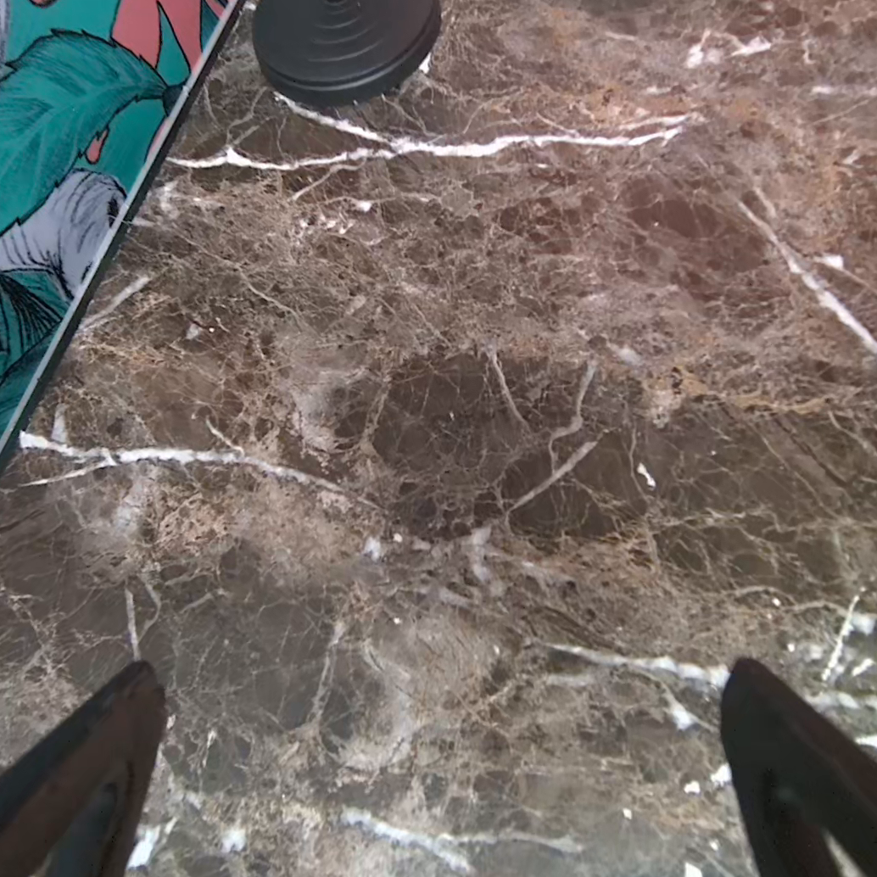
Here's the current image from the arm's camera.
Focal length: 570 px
Prompt: How much approach distance remains between the fingertips and the black stand located at [347, 19]?
1: 175 millimetres
2: 55 millimetres
3: 98 millimetres
4: 312 millimetres
Response: 4

Prompt: How much approach distance remains between the fingertips and the veined brown marble?
1: 310 millimetres
2: 1102 millimetres
3: 164 millimetres
4: 584 millimetres
Response: 3

Prompt: which direction should the robot hand go, and how much, to face the black stand located at [347, 19] straight on
1: 45 millimetres to the right, then 106 millimetres down
2: 45 millimetres to the left, then 106 millimetres down
3: 45 millimetres to the left, then 106 millimetres up
4: 45 millimetres to the right, then 106 millimetres up
Response: 3

